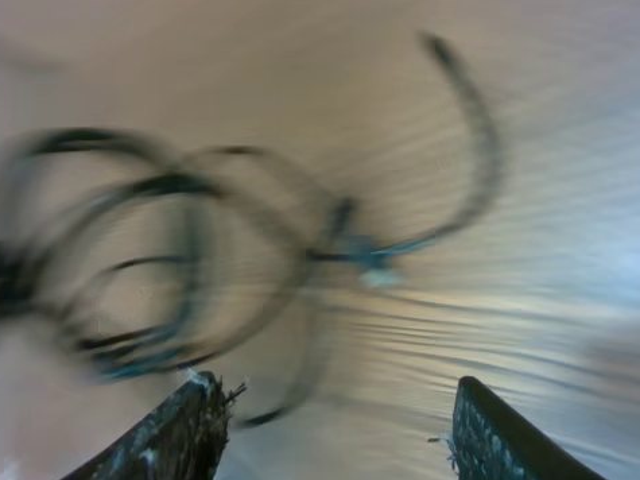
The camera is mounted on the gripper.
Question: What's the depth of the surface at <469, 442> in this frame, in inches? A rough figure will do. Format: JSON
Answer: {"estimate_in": 3}

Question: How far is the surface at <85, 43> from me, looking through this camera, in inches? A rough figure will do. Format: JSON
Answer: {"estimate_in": 28}

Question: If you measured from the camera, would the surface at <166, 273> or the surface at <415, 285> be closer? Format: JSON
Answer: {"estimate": "surface at <415, 285>"}

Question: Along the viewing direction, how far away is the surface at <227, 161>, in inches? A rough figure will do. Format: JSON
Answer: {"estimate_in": 17}

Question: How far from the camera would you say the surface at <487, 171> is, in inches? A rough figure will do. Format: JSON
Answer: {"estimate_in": 10}

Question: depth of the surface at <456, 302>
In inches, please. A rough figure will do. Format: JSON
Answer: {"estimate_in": 10}

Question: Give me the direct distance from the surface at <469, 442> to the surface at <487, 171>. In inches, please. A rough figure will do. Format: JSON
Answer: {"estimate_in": 8}

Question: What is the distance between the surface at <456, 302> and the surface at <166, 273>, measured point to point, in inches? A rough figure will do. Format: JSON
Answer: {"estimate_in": 13}

